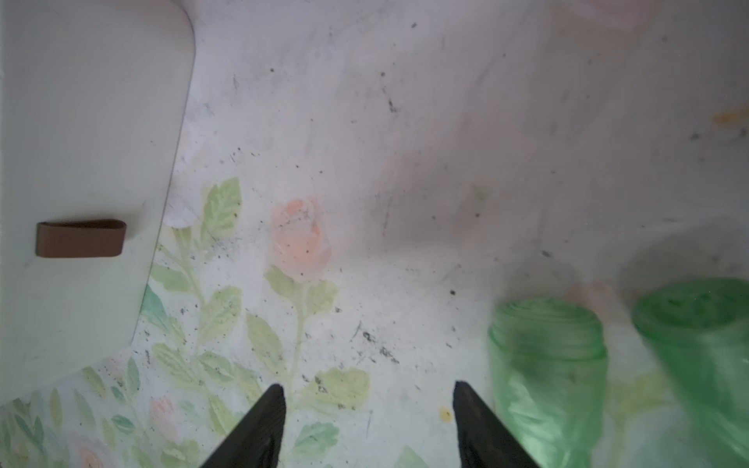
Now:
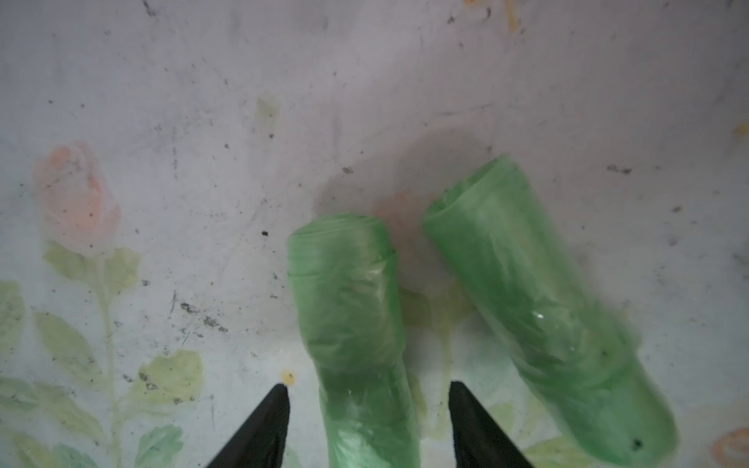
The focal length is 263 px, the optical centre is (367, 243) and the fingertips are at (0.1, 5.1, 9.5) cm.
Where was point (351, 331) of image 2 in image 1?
[559, 410]
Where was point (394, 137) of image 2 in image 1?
[604, 233]
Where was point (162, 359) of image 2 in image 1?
[336, 371]
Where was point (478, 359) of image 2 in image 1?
[655, 452]
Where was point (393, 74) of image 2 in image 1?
[616, 178]
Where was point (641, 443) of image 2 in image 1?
out of view
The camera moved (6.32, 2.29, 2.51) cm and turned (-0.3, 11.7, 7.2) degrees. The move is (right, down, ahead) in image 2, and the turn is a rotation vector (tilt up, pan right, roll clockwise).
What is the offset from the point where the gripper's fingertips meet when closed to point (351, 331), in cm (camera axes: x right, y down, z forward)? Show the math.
Match in image 1: (559, 410)
Lens distortion: small
Corrected for the turn = (559, 410) rotated by (0.3, -11.7, -7.2) degrees = (502, 369)
Parallax in x = 502 - 351 = 151 px
Pixels from centre = 502 - 367 = 135 px
Depth = (focal length × move right - pixels from centre × move ahead) / parallax = (263 × 6.32 - 135 × 2.51) / 151 = (1662.16 - 338.85) / 151 = 1323.31 / 151 = 8.8 cm
Right of the camera ≈ -0.5 cm
Down from the camera ≈ 2.7 cm
Offset = (right, down, depth) - fingertips = (-0.5, 2.7, 8.8) - (0.1, 5.1, 9.5) = (-0.6, -2.4, -0.7) cm
If I closed now, would that point be between the fingertips? no
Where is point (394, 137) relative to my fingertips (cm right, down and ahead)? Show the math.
Match in image 1: (604, 233)
Lens distortion: small
Corrected for the turn = (604, 233) rotated by (0.3, -11.7, -7.2) degrees = (518, 211)
Parallax in x = 518 - 394 = 124 px
Pixels from centre = 518 - 367 = 151 px
Depth = (focal length × move right - pixels from centre × move ahead) / parallax = (263 × 6.32 - 151 × 2.51) / 124 = (1662.16 - 379.01) / 124 = 1283.15 / 124 = 10.3 cm
Right of the camera ≈ 1.0 cm
Down from the camera ≈ -3.9 cm
Offset = (right, down, depth) - fingertips = (1.0, -3.9, 10.3) - (0.1, 5.1, 9.5) = (0.9, -9.0, 0.8) cm
If I closed now, would that point be between the fingertips? no
